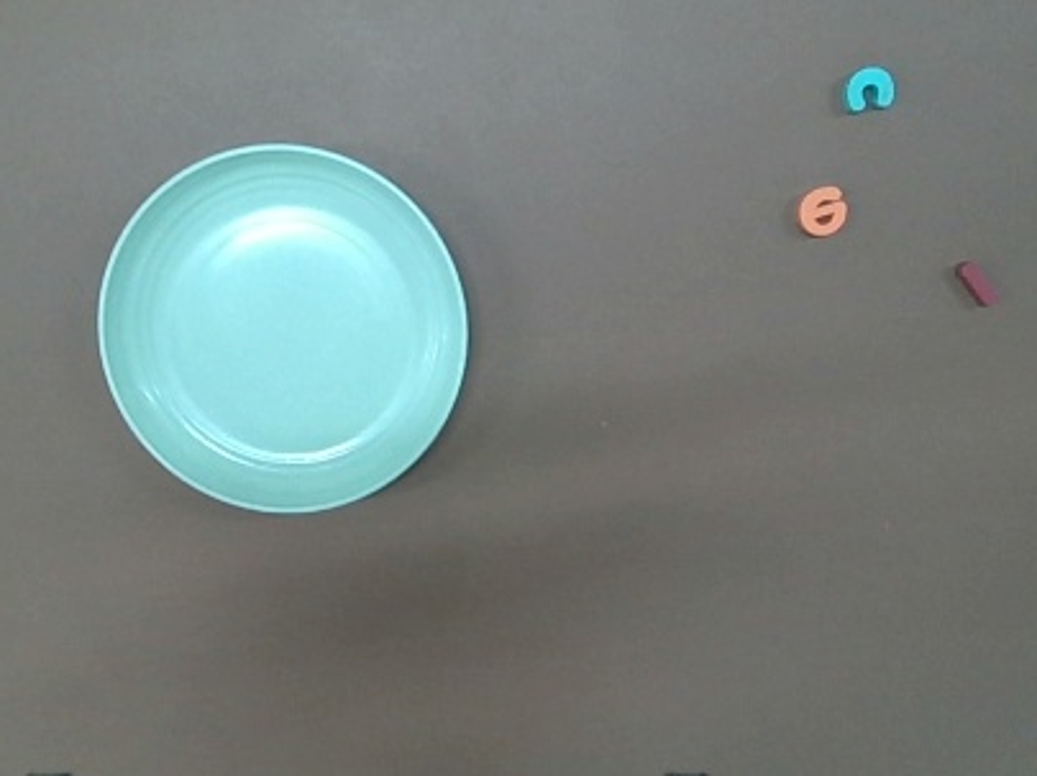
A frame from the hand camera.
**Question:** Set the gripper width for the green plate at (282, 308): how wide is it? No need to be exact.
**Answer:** 20 centimeters or so.

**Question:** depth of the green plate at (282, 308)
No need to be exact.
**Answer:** The green plate at (282, 308) sits about 55 centimeters away.

